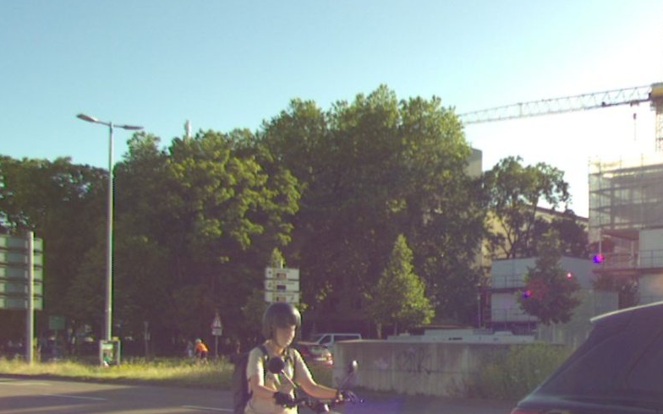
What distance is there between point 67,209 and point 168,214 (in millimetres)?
22344

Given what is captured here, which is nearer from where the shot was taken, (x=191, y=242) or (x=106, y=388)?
(x=106, y=388)

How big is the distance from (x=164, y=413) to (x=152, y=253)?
45648mm

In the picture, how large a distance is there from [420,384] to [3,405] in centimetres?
931

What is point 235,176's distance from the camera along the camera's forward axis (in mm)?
65274

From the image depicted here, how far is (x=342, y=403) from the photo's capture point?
5482mm

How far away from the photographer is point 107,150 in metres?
30.6

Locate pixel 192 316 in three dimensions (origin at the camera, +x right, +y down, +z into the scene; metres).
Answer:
(-10.19, 8.00, 63.75)

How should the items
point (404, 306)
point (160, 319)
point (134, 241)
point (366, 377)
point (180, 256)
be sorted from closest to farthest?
point (366, 377), point (404, 306), point (134, 241), point (180, 256), point (160, 319)

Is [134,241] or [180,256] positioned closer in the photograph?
[134,241]

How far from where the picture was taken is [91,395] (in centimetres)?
2165

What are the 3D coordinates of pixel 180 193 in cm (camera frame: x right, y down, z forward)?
(-1137, -82, 6732)

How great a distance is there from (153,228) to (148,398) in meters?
57.1

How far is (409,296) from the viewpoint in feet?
132

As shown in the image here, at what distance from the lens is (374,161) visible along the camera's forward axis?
8020 cm

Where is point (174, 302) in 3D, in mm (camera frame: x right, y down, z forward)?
(-10998, 6730, 61450)

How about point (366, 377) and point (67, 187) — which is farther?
point (67, 187)

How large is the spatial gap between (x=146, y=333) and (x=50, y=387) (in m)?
44.5

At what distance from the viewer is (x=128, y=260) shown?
61.8 m

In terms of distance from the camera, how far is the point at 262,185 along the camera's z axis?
6725 cm

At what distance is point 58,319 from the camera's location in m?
68.5

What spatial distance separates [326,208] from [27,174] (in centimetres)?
2667

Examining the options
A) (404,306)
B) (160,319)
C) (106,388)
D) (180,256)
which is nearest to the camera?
(106,388)
